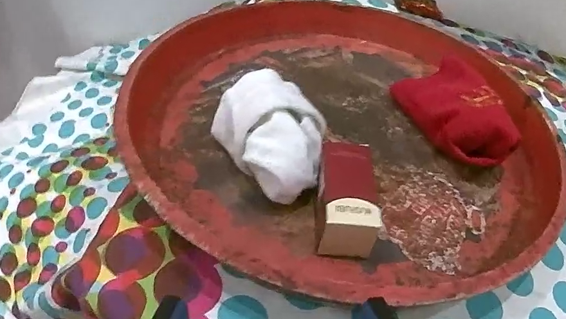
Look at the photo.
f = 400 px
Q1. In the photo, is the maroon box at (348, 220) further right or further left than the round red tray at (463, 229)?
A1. left

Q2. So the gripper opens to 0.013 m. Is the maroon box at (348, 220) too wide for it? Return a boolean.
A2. True

